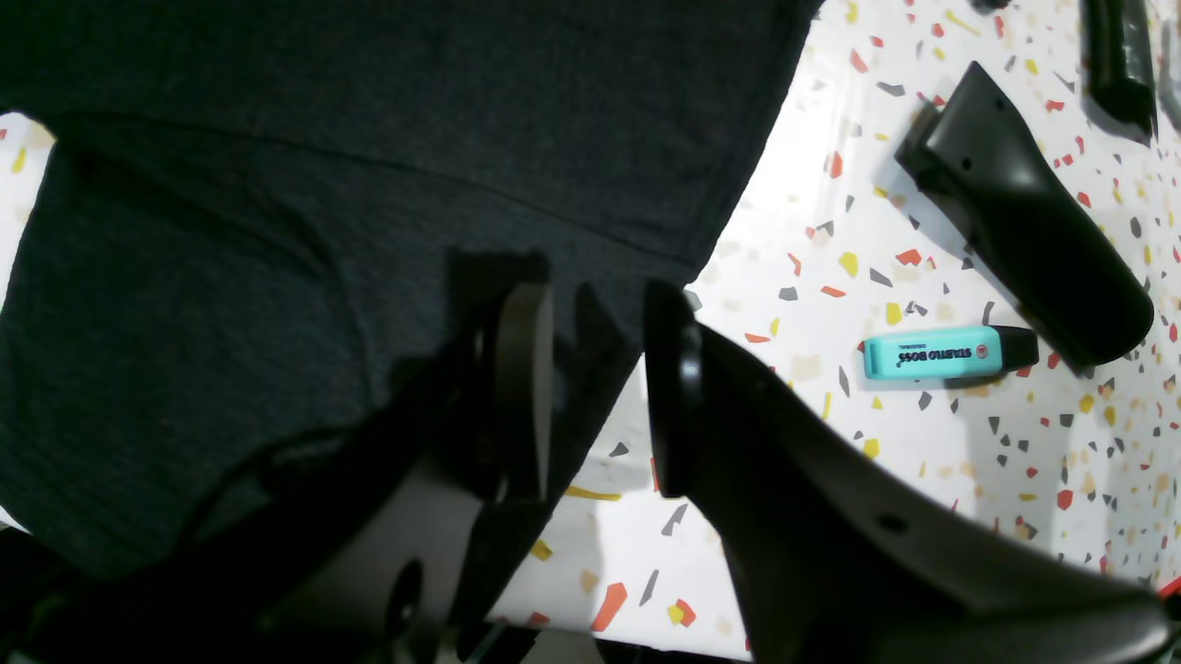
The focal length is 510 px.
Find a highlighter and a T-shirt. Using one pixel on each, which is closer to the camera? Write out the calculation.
Highlighter: pixel (982, 349), depth ≈ 25.2 cm
T-shirt: pixel (338, 164), depth ≈ 18.4 cm
Compare the depths: 18.4 < 25.2
Closer: T-shirt
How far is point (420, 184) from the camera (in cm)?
19.1
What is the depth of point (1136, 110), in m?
0.315
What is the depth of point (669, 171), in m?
0.219
